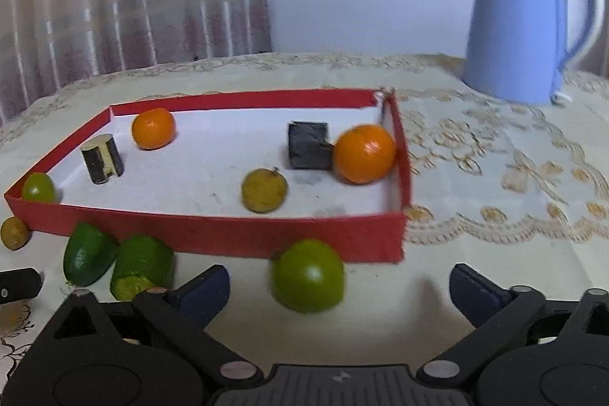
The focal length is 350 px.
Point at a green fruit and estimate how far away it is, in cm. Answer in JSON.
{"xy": [308, 281], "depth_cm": 14.8}
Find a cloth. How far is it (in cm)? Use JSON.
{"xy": [599, 187], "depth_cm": 24.6}
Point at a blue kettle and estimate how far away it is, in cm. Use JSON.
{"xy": [519, 55], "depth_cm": 39.8}
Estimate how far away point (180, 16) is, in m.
0.98
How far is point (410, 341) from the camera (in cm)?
14.7
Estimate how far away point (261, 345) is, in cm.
14.6
